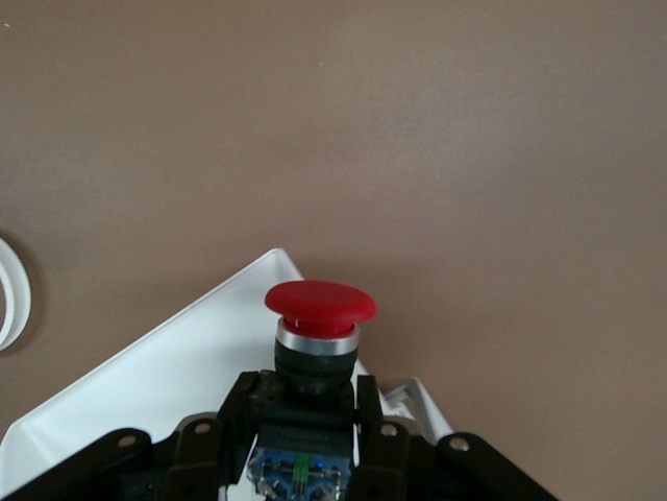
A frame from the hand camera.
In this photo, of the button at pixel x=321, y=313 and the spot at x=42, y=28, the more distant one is the spot at x=42, y=28.
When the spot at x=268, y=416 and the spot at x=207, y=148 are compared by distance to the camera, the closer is the spot at x=268, y=416.
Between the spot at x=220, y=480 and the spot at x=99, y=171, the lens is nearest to the spot at x=220, y=480.
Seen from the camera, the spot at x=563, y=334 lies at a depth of 42.1 centimeters.
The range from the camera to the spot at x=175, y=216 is 43.4 centimeters.
